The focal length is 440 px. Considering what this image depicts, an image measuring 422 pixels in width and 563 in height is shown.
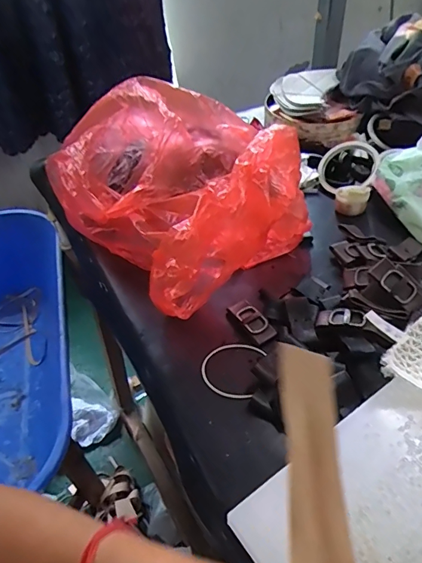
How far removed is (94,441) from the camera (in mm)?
1143

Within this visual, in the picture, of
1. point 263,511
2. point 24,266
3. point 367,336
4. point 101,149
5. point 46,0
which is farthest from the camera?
point 46,0

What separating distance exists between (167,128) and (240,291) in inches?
9.54

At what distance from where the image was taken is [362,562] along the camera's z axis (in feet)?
0.938

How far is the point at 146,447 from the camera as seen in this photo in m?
1.038

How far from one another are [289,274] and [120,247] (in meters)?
0.223

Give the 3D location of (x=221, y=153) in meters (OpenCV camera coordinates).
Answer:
(0.016, -0.198, 0.680)

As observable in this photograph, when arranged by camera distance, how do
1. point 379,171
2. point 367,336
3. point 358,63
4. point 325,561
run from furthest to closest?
point 358,63
point 379,171
point 367,336
point 325,561

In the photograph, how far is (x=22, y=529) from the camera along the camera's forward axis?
0.706 ft

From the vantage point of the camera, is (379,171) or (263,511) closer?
(263,511)

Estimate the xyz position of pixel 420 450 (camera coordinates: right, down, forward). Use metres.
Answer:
(0.162, 0.130, 0.339)

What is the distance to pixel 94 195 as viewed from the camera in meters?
0.557

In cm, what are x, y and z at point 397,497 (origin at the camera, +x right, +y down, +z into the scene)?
(13.3, 15.5, 31.4)

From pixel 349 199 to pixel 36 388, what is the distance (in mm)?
583

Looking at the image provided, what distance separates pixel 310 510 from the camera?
0.244m

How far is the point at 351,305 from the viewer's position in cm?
47.5

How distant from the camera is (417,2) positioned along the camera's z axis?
6.171ft

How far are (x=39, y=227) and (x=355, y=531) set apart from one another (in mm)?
793

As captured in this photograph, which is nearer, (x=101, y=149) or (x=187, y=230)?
(x=187, y=230)

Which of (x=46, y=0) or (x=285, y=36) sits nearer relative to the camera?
(x=46, y=0)

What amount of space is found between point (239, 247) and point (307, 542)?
0.279 meters

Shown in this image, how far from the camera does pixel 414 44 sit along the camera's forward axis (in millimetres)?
665

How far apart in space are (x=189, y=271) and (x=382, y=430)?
0.227 metres
